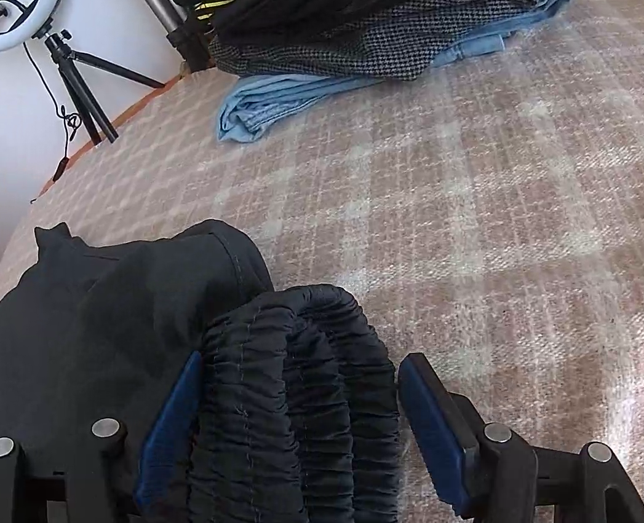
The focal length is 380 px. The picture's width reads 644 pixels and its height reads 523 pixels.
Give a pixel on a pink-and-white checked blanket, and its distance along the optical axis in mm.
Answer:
(570, 211), 122 mm

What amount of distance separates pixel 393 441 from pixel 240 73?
25.4cm

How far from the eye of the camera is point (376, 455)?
0.102 m

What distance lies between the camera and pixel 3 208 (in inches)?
35.28

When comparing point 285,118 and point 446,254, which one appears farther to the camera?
point 285,118

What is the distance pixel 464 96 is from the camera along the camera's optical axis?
0.181 metres

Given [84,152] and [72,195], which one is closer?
[72,195]

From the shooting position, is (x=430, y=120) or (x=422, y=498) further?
(x=430, y=120)

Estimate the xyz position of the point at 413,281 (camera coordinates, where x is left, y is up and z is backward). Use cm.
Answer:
(-3.5, -0.8, -14.2)

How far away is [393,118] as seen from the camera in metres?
0.197

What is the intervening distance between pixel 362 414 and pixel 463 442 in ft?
0.135

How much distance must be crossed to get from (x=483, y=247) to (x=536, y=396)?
59 mm

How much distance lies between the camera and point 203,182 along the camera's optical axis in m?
0.258

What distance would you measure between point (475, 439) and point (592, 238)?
0.298 ft

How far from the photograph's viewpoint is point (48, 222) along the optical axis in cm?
45.4

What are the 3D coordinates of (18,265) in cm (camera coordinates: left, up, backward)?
(48.7, -0.8, -46.7)

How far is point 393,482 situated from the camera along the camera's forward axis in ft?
0.328

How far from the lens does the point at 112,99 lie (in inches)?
21.56
